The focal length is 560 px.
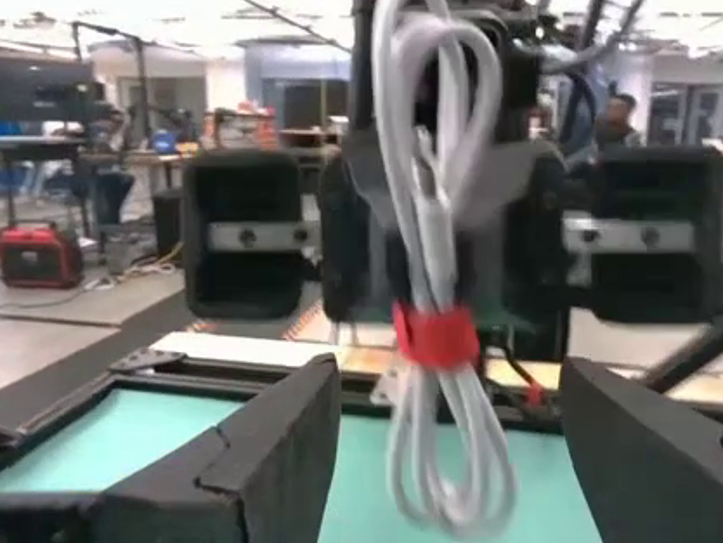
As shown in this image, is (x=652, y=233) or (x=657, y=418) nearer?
(x=657, y=418)

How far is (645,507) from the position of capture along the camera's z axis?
0.074m

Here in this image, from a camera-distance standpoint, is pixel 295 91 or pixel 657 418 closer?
pixel 657 418

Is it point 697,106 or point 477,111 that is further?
point 697,106

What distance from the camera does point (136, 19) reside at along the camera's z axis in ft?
15.727

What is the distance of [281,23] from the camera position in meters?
4.842

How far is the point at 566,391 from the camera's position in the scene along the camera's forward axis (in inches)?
4.03

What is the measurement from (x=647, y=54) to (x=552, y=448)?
4977 millimetres

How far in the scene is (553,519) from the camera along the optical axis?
39.9cm

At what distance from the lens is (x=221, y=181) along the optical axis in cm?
21.2

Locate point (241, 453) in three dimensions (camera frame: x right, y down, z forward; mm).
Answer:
(-14, 22, 67)

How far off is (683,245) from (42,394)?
2.589 metres

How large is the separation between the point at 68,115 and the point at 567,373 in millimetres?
4758

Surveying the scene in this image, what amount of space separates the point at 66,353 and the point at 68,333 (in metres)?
0.269

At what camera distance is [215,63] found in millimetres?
4911

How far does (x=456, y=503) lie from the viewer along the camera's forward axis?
13.9 cm

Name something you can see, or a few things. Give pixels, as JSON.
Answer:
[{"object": "red tie", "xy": [437, 339]}, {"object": "white USB-C cable", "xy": [434, 294]}]

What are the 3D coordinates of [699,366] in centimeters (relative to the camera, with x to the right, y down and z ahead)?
(30.0, 8.5, 47.4)
